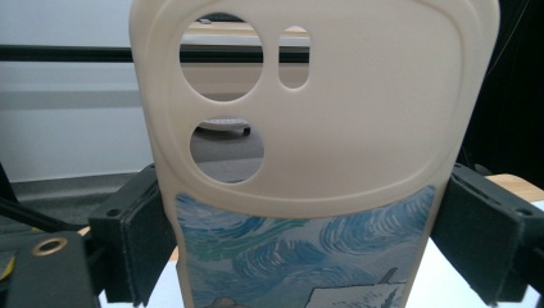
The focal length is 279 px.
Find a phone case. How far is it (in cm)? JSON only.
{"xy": [308, 168], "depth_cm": 6.7}
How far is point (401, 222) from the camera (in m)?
0.07
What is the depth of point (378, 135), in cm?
6.5
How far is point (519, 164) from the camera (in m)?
1.27
